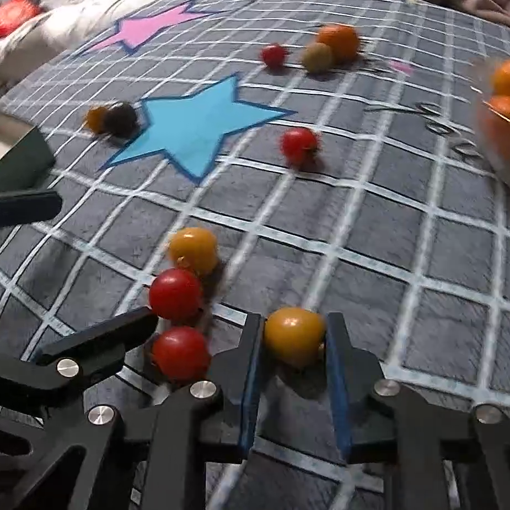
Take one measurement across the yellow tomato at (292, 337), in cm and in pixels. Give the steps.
True span ≈ 2.1 cm
Endpoints: (288, 365), (298, 307)
Span in pixels = √((298 − 288)² + (365 − 307)²) = 59 px
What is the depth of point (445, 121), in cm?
20.8
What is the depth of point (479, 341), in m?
0.12
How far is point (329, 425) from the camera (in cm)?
10.8
